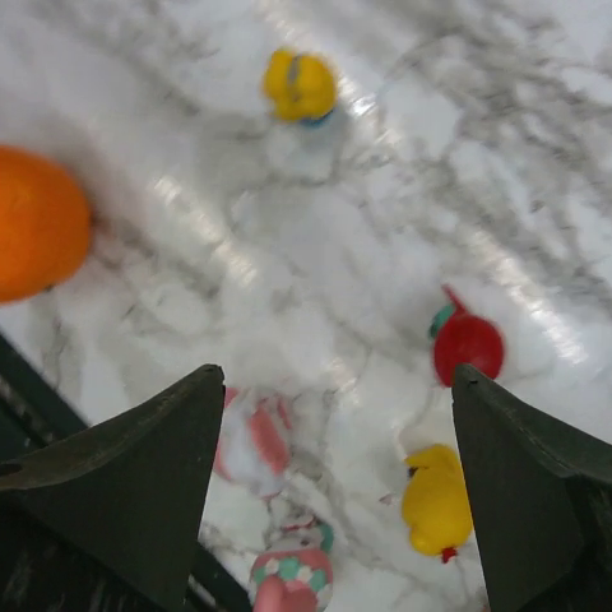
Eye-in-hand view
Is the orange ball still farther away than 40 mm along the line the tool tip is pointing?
Yes
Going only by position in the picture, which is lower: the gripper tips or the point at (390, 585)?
The point at (390, 585)
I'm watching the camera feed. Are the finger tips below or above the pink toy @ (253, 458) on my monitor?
Above
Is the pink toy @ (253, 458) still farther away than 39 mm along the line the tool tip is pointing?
No
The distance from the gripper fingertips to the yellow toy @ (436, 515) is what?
Approx. 125 mm
